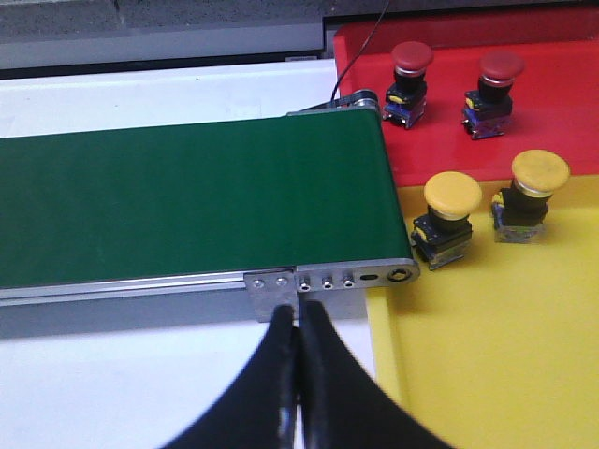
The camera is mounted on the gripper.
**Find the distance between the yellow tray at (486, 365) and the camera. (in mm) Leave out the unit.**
317

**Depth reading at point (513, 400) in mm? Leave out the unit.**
301

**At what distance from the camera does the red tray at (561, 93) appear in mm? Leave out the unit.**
486

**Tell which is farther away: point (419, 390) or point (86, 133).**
point (86, 133)

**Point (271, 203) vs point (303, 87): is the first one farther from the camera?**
nope

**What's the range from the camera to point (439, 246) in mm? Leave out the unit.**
339

